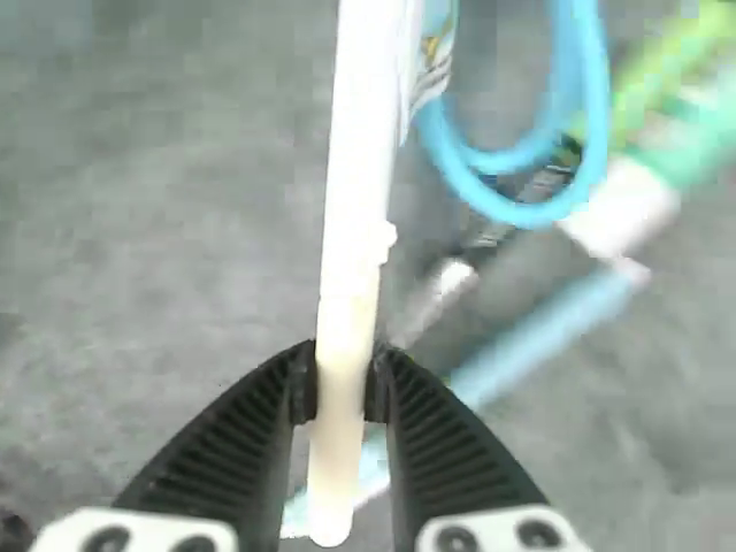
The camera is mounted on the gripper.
Q: Say which is more distant from the camera: point <150, 397> or point <550, 98>. Answer in a sentence.
A: Ranking point <150, 397> and point <550, 98> by depth, the farther comes out as point <150, 397>.
Q: how far away is point <150, 397> from point <314, 198>
A rough figure will do. Answer in a sentence.
A: From point <314, 198> to point <150, 397> it is 8 cm.
Q: Give the 3D distance separating point <550, 98> and point <350, 391>. A rough figure will do. Answer in a sentence.
A: A straight line from point <550, 98> to point <350, 391> would be 9 cm long.
Q: What is the depth value of point <314, 198>? A rough figure will do. Answer in a sentence.
A: The depth at point <314, 198> is 14 cm.
